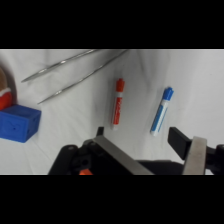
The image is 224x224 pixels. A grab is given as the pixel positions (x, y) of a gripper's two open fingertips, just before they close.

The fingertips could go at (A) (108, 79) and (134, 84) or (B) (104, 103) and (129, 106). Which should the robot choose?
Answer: B

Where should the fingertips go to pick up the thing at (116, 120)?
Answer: [[109, 104], [125, 106]]

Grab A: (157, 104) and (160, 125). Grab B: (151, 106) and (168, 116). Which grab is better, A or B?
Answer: B

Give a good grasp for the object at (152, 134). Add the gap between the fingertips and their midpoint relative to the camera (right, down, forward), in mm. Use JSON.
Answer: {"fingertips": [[153, 110], [167, 113]], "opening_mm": 37, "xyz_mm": [116, -4, 294]}

